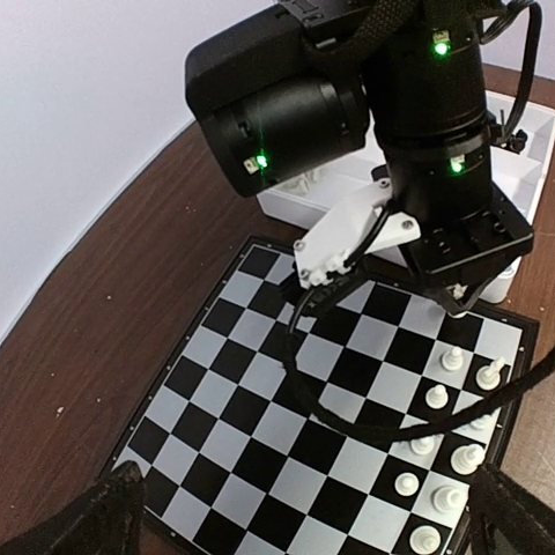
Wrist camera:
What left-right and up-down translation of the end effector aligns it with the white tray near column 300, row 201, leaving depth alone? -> 0.8 cm left, 1.2 cm up
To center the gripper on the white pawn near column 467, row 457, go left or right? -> right
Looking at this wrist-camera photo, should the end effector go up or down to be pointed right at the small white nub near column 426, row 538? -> down
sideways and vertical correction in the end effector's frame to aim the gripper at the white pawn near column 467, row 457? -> 10.9 cm right, 11.3 cm down
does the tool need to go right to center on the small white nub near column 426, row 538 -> yes
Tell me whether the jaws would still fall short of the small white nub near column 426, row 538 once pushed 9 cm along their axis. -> no
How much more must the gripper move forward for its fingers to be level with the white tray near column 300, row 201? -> about 30.2 cm
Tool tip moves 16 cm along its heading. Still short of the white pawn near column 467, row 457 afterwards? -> no
